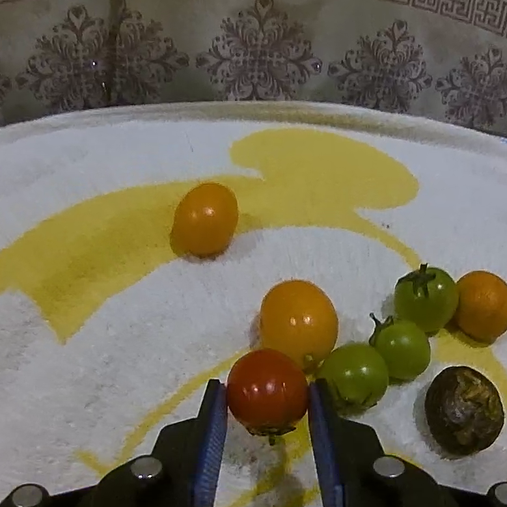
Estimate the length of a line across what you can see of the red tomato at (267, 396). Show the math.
Real span ~ 2.7 cm
Edge pixels: (267, 349), (267, 435)
Apparent span = 435 - 349 = 86 px
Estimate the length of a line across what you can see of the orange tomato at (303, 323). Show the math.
Real span ~ 3.6 cm
Edge pixels: (262, 302), (336, 341)
Apparent span = sqrt((336 - 262)**2 + (341 - 302)**2) = 84 px
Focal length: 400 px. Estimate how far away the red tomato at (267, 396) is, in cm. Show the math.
Distance from the camera = focal length * real span / apparent span = 400 * 2.7 / 86 = 12.6 cm
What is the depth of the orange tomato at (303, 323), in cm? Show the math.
Distance from the camera = focal length * real span / apparent span = 400 * 3.6 / 84 = 17.1 cm
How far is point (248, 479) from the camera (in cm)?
14.2
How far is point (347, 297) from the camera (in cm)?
21.3
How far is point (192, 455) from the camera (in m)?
0.085
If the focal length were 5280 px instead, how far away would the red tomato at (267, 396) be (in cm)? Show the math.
Distance from the camera = focal length * real span / apparent span = 5280 * 2.7 / 86 = 165.8 cm
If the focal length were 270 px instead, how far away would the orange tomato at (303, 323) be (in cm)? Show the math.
Distance from the camera = focal length * real span / apparent span = 270 * 3.6 / 84 = 11.6 cm
